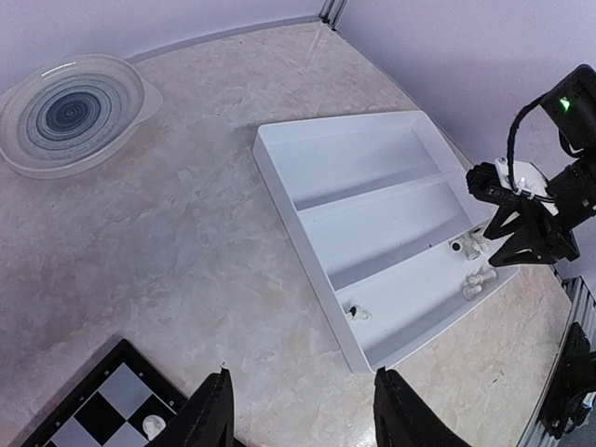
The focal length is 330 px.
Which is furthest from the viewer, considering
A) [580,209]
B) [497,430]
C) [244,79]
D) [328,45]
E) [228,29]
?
[328,45]

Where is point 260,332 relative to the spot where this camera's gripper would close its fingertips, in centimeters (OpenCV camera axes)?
(-3.5, 4.3, 17.9)

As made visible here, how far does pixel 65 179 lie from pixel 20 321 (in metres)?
0.148

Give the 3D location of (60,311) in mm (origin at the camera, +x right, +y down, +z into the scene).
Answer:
(-204, 75, 223)

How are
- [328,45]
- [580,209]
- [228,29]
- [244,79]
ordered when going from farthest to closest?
[328,45] → [228,29] → [244,79] → [580,209]

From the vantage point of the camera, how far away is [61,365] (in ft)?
0.670

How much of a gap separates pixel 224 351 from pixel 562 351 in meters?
0.497

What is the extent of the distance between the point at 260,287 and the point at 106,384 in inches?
6.22

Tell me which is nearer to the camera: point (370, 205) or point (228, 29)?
point (370, 205)

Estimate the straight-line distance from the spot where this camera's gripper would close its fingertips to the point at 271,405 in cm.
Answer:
18.4

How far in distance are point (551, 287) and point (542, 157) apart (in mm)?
220

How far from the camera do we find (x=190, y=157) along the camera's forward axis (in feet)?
1.082

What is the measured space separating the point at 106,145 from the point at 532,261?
449mm

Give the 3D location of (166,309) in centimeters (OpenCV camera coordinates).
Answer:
(-11.2, 7.2, 25.6)

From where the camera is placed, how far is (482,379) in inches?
12.36

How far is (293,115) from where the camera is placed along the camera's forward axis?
40.3 centimetres

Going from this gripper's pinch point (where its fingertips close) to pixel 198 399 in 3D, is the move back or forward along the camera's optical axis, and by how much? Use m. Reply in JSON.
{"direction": "back", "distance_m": 0.019}

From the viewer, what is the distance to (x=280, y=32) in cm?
49.3

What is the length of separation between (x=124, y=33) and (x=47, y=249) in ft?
1.000

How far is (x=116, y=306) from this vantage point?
0.243 metres

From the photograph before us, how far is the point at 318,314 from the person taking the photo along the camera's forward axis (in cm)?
29.6

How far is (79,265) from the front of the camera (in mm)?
246

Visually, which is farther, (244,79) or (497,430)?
(244,79)

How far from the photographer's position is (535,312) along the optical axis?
38.8 cm

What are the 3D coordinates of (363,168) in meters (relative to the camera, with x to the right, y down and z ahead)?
(0.079, -0.069, 0.397)

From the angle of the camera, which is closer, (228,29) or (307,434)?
(307,434)

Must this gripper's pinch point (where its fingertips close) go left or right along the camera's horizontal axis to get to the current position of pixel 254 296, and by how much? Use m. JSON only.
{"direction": "left", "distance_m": 0.041}
